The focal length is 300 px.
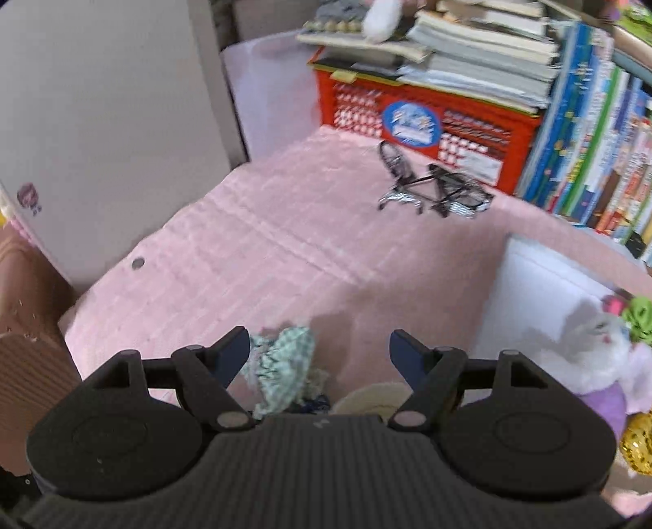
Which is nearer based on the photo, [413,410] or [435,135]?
[413,410]

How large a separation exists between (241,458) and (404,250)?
0.32 m

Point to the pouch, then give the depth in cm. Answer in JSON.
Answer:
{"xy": [291, 366], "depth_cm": 19.8}

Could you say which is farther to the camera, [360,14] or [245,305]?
[360,14]

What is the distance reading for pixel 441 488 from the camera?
36mm

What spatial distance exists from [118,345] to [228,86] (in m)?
0.39

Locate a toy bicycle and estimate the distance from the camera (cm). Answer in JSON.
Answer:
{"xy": [431, 183], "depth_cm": 40.5}

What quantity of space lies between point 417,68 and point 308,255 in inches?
11.89

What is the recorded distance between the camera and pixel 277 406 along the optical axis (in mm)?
189

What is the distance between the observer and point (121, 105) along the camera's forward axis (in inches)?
10.68

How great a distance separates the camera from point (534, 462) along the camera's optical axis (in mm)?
36

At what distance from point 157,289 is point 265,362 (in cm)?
19.3

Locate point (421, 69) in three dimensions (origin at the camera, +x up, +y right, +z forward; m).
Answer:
(0.264, 0.138, 0.349)

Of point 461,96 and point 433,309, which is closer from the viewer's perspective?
point 433,309

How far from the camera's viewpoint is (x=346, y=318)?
28.5 centimetres

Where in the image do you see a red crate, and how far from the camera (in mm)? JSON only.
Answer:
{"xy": [427, 118], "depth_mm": 411}

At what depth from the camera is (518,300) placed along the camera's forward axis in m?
0.27

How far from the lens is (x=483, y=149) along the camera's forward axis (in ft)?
1.24

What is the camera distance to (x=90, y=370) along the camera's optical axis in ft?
0.85

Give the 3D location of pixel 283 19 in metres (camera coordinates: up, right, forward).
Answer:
(0.397, -0.064, 0.387)
